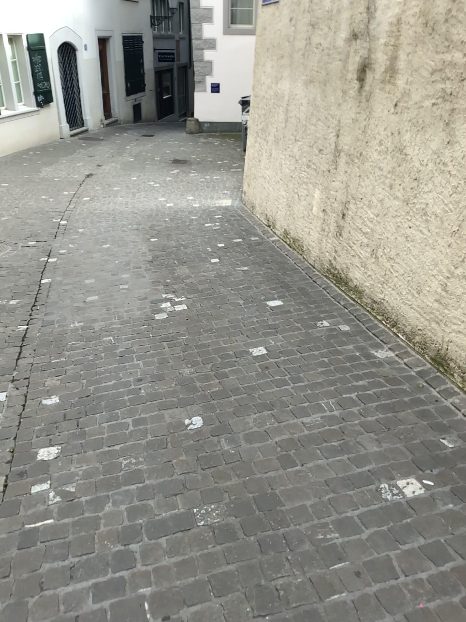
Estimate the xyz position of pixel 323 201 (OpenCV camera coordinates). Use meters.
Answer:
(0.79, -0.89, 4.46)

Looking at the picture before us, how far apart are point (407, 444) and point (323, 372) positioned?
0.77 m

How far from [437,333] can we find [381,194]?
1.06m

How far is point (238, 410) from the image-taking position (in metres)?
2.68

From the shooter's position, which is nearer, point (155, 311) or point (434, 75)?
point (434, 75)

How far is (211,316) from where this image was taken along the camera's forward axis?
3869mm

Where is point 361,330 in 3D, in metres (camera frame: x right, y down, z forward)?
(0.88, 0.18, 3.51)

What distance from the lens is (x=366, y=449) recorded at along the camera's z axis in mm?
2324

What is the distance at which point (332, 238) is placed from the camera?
430 cm

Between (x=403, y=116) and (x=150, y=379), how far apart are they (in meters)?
2.18

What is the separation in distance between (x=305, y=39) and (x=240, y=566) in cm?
444

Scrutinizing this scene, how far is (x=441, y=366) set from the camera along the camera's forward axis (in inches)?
115

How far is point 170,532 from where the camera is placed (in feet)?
6.30

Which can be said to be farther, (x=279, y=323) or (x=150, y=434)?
(x=279, y=323)

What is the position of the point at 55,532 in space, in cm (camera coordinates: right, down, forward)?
(-67, 86, 195)

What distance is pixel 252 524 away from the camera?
1.94 metres

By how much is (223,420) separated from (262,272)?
2300 mm

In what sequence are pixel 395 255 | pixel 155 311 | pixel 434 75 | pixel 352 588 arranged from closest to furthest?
pixel 352 588
pixel 434 75
pixel 395 255
pixel 155 311

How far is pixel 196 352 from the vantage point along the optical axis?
3.32m

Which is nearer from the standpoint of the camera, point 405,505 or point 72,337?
point 405,505

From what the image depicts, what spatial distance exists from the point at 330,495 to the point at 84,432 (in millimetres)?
1231

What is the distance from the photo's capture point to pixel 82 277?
486cm

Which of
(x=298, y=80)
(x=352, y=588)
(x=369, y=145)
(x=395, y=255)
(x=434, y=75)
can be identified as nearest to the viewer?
(x=352, y=588)
